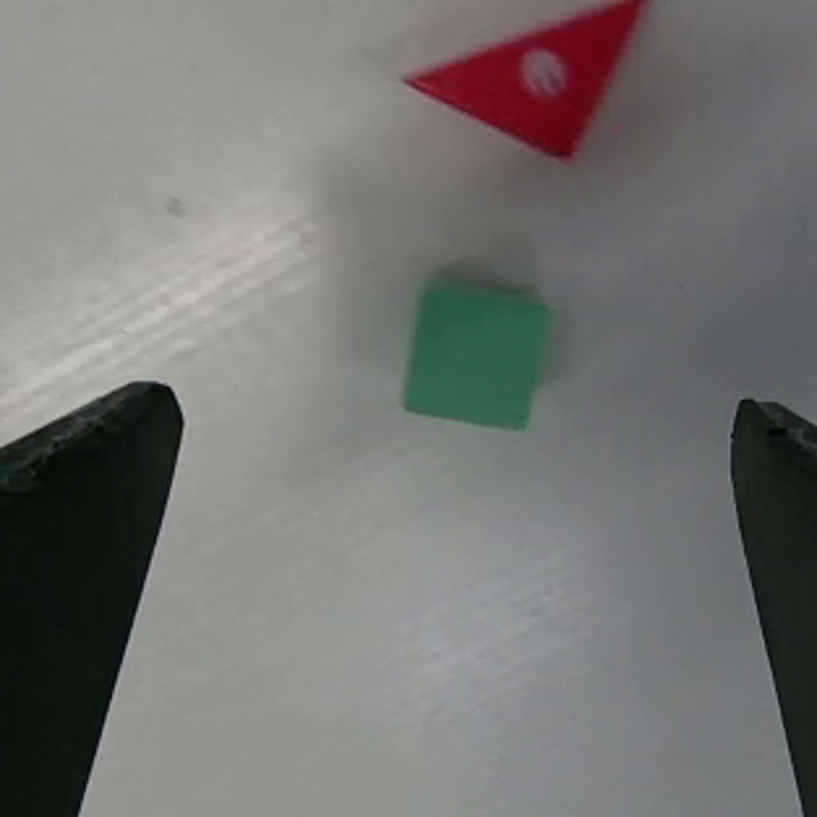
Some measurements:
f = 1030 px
Estimate the G-marked green cube located at <478, 338>'s real width, not how big it looks in the image. Give it in centimetres. Roughly 3.0 centimetres
i need the depth for the G-marked green cube located at <478, 338>
Give it in centimetres. Roughly 23.7 centimetres
